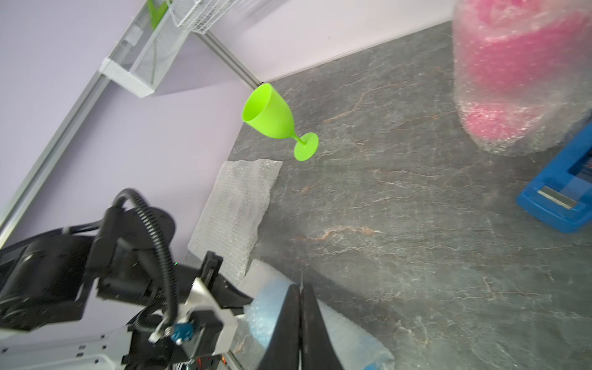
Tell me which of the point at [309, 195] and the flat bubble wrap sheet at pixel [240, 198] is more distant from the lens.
The flat bubble wrap sheet at pixel [240, 198].

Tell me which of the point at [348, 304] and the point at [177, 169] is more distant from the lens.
The point at [177, 169].

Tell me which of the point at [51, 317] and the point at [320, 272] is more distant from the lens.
The point at [320, 272].

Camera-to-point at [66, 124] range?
493 mm.

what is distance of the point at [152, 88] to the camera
513 mm.

